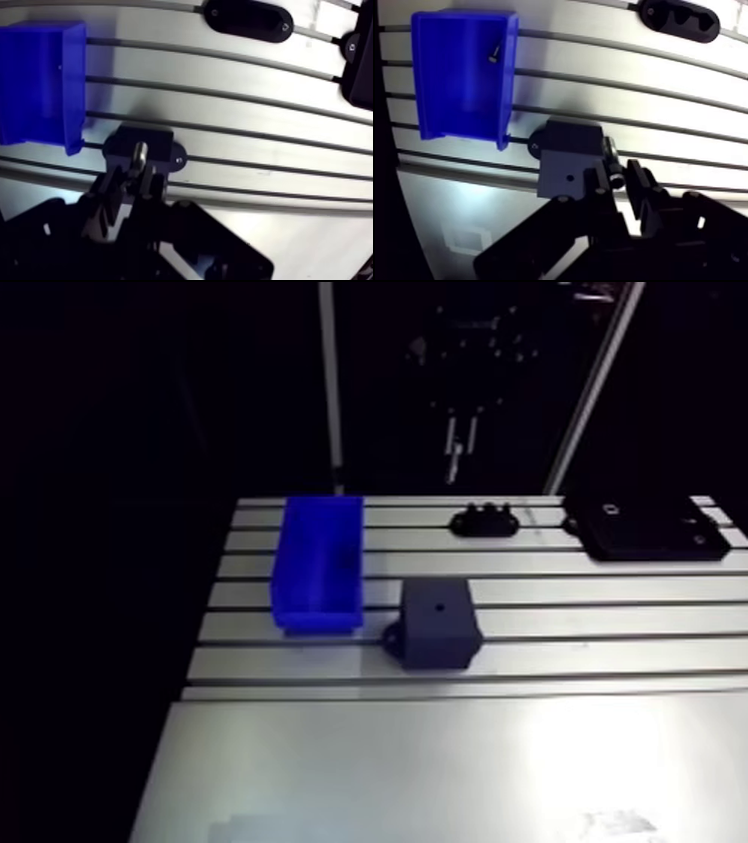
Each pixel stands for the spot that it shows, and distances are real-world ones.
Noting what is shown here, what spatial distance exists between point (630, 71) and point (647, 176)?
0.708 feet

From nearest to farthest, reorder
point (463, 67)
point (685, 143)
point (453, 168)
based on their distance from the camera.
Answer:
1. point (463, 67)
2. point (685, 143)
3. point (453, 168)

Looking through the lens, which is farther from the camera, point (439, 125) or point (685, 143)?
point (685, 143)

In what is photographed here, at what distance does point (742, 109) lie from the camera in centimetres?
35.9

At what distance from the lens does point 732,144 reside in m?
0.385

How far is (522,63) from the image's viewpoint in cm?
33.8

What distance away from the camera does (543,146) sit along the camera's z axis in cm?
32.5

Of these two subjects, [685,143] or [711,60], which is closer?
[711,60]

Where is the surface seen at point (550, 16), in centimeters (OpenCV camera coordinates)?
(-1.2, -14.2, 30.7)

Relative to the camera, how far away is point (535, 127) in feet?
1.258

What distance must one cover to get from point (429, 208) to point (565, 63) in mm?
347

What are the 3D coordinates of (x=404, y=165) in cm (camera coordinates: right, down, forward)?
(-26.4, 4.1, 42.7)

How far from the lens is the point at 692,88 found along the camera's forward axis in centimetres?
34.3

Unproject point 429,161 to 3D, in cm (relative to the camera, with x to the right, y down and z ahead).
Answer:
(-21.2, 3.4, 42.3)

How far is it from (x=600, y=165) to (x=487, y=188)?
30.3cm

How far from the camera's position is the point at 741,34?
0.979 ft

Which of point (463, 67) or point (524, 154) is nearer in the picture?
point (463, 67)

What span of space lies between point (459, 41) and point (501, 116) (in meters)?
0.120

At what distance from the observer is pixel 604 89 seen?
13.85 inches

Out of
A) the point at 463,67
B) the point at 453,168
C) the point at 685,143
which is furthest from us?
the point at 453,168

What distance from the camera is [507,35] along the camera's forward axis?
24.8 centimetres

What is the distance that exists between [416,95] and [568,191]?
0.213 meters

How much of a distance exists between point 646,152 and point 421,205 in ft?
1.285
